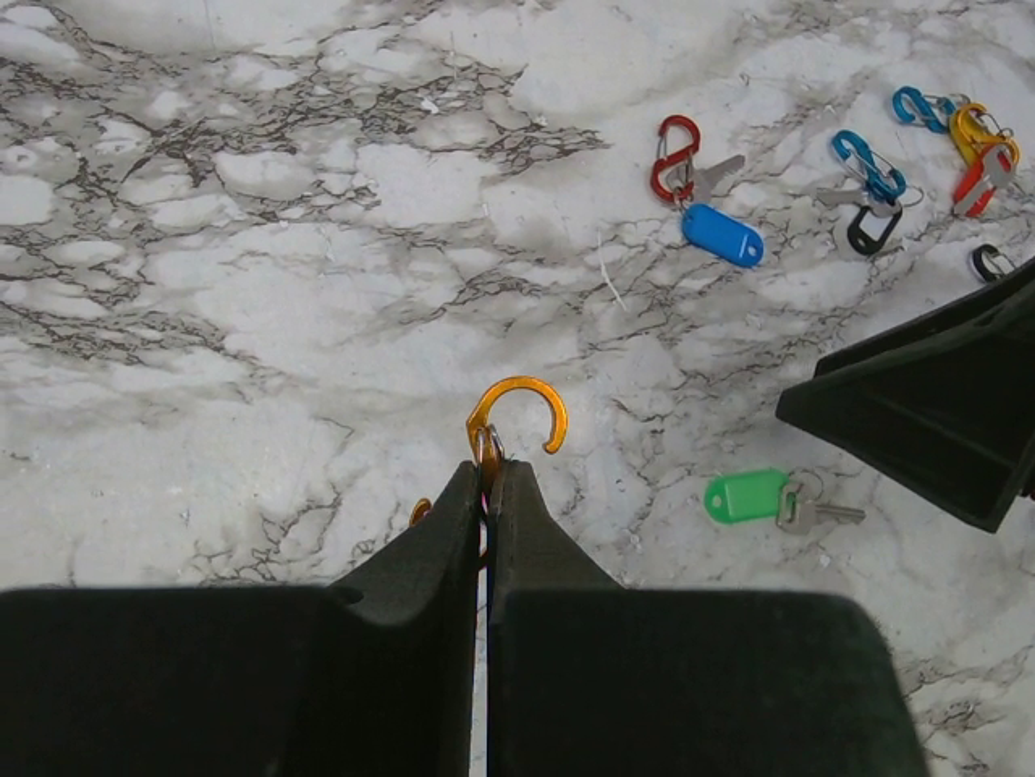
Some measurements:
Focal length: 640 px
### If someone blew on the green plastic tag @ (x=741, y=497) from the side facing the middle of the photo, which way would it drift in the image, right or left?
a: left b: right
b

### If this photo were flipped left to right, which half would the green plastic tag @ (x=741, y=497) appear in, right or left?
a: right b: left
b

